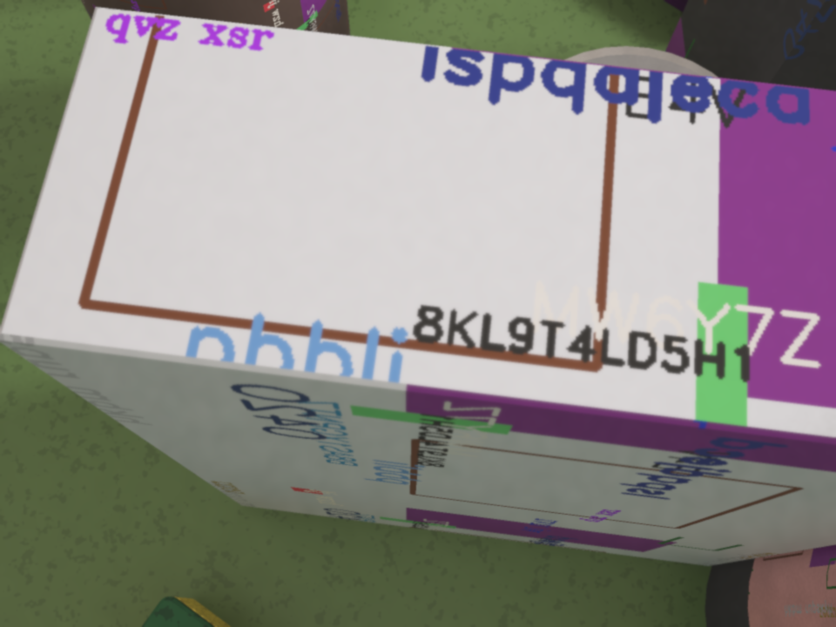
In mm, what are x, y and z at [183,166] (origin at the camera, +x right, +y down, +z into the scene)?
(-35, -22, 132)

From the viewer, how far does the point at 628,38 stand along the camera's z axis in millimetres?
374

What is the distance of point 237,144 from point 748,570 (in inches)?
8.39

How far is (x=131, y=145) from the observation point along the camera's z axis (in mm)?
133

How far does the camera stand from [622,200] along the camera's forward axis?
5.15 inches

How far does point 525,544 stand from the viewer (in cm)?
30.5

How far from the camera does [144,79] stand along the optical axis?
137mm

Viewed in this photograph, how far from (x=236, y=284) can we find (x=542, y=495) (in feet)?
0.328

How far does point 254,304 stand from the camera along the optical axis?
0.125 meters

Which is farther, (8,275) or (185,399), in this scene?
(8,275)

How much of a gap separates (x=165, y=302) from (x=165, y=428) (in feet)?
0.194

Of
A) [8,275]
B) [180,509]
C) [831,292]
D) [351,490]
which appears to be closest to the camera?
[831,292]

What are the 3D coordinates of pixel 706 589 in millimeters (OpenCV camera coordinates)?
(99, 95, 300)

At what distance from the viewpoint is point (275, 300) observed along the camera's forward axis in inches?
4.92

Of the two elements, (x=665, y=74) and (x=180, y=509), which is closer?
(x=665, y=74)

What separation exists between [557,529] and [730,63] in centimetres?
16.5

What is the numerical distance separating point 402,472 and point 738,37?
0.631ft

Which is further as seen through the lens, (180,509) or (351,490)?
(180,509)

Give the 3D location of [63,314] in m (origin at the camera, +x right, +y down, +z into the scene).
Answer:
(-0.050, 0.000, 0.124)

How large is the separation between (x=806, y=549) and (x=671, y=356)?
0.139m

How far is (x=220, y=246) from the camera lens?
0.128 m

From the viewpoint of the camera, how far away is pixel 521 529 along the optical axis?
26.9 centimetres

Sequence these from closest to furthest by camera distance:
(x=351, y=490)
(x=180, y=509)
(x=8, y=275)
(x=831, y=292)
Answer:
(x=831, y=292)
(x=351, y=490)
(x=180, y=509)
(x=8, y=275)
